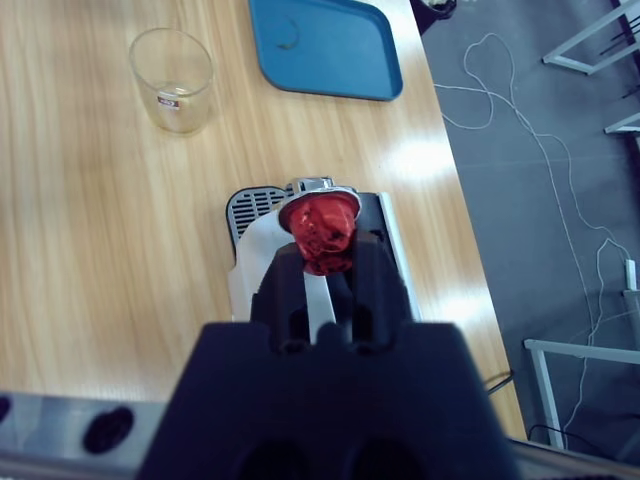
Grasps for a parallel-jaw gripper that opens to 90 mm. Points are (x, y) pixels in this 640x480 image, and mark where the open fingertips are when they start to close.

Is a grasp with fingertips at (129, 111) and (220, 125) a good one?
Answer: No

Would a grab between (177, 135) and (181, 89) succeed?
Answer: Yes

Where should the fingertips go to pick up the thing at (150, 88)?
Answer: [[130, 98], [218, 104]]

